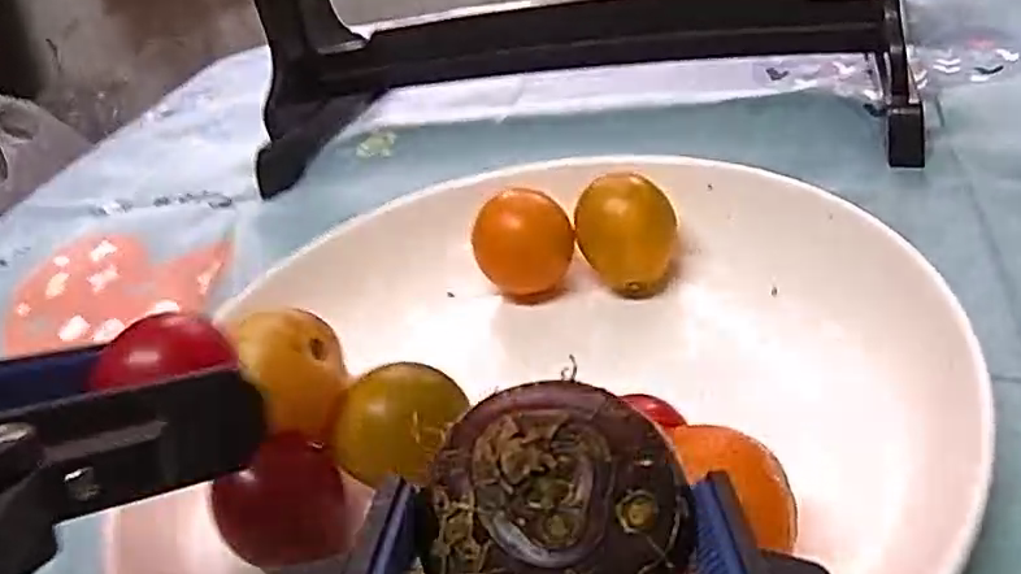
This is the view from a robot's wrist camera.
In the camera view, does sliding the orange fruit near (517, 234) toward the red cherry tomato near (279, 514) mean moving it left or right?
left

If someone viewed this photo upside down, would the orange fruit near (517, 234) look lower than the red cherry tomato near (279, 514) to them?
yes

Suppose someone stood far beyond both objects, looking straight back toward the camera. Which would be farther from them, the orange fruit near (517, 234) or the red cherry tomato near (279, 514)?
the red cherry tomato

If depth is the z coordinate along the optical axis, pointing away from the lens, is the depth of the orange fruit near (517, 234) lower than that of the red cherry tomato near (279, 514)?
no

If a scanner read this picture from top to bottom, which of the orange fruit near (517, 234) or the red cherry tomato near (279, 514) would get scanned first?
the orange fruit

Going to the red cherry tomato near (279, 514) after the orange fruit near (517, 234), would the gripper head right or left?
left

